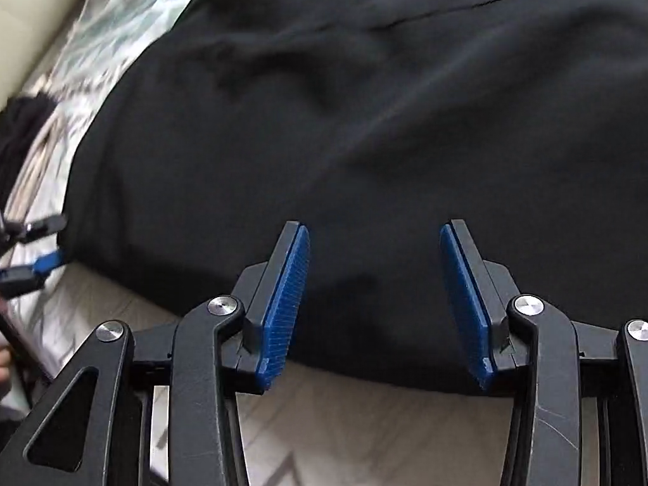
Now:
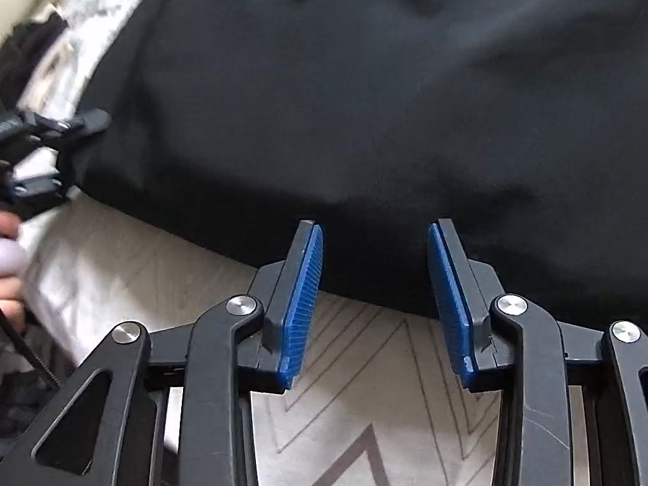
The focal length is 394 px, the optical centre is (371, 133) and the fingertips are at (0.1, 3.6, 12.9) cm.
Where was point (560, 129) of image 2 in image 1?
[416, 220]
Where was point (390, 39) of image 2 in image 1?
[298, 139]
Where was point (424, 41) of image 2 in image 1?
[321, 141]
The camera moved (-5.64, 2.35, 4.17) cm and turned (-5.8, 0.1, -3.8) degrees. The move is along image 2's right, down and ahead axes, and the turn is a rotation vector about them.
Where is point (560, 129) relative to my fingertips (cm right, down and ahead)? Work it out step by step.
Match in image 1: (416, 220)
Lens distortion: too large to triangulate
Depth by eye ≈ 14.3 cm
Right of the camera ≈ 7.5 cm
Down from the camera ≈ -0.1 cm
Offset = (right, down, depth) - fingertips = (7.5, -0.1, 14.3) - (0.1, 3.6, 12.9) = (7.4, -3.7, 1.4) cm
Would the fingertips close on that exact spot? no
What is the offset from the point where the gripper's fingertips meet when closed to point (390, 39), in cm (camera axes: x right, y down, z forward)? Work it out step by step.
Match in image 1: (298, 139)
Lens distortion: small
Without the rotation = (298, 139) rotated by (5.8, -0.1, 3.8) degrees = (298, 94)
Parallax in x = 298 - 390 = -92 px
Pixels from centre = 298 - 371 = -73 px
Depth = (focal length · move right - pixels from centre · move ahead) / parallax = (394 · (-5.64) - (-73) · 4.17) / (-92) = (-2222.16 - (-304.41)) / (-92) = -1917.75 / (-92) = 20.8 cm
Right of the camera = (x - centre x) · depth / focal length = (390 - 371) · 20.8 / 394 = 1.0 cm
Down from the camera = (y - centre y) · depth / focal length = (39 - 133) · 20.8 / 394 = -5.0 cm
Offset = (right, down, depth) - fingertips = (1.0, -5.0, 20.8) - (0.1, 3.6, 12.9) = (0.9, -8.6, 7.9) cm
Would the fingertips close on that exact spot? no
